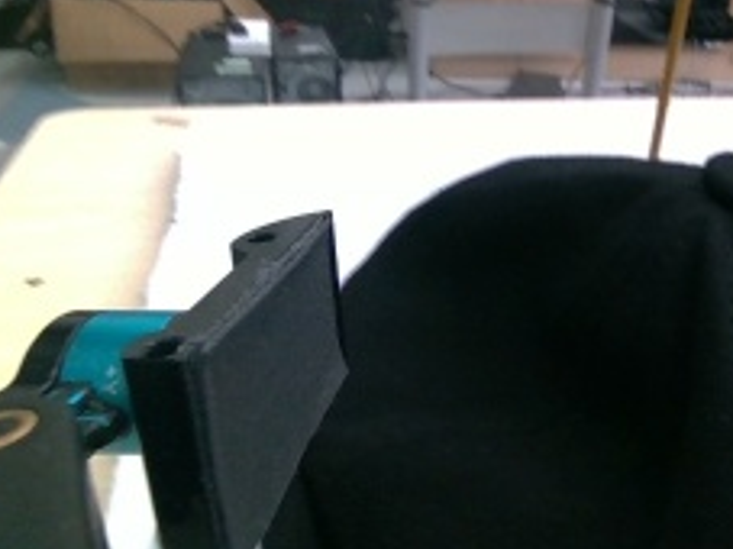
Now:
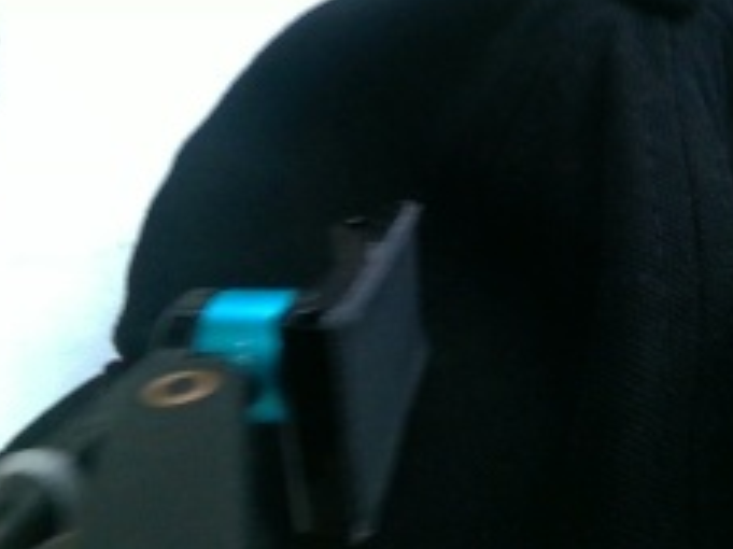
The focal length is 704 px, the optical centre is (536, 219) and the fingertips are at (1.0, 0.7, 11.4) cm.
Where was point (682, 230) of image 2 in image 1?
out of view
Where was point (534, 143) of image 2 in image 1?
[631, 308]
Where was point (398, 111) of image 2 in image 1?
[519, 271]
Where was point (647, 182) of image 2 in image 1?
[729, 344]
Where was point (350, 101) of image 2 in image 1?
[480, 260]
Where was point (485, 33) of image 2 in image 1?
[602, 217]
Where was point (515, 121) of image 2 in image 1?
[616, 288]
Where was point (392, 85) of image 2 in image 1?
[515, 249]
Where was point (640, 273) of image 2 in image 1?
[722, 414]
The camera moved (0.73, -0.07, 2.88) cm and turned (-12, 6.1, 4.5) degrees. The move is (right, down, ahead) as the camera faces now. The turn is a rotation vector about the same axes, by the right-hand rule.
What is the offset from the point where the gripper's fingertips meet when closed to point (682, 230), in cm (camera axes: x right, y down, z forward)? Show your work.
In image 1: out of view, so can't triangulate
Depth ≈ 11.1 cm
Right of the camera = (x - centre x) * depth / focal length = (682 - 536) * 11.1 / 704 = 2.3 cm
Down from the camera = (y - centre y) * depth / focal length = (230 - 219) * 11.1 / 704 = 0.2 cm
From the fingertips = (right, down, depth) - fingertips = (2.3, 0.2, 11.1) - (1.0, 0.7, 11.4) = (1.3, -0.5, -0.3) cm
Between the fingers? yes
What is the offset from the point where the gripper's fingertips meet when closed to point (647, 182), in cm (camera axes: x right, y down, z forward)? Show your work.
In image 1: (729, 344)
Lens distortion: small, but there's too little parallax to triangulate reliably
Depth ≈ 12.2 cm
Right of the camera = (x - centre x) * depth / focal length = (647 - 536) * 12.2 / 704 = 1.9 cm
Down from the camera = (y - centre y) * depth / focal length = (182 - 219) * 12.2 / 704 = -0.6 cm
From the fingertips = (right, down, depth) - fingertips = (1.9, -0.6, 12.2) - (1.0, 0.7, 11.4) = (0.9, -1.3, 0.8) cm
Between the fingers? maybe
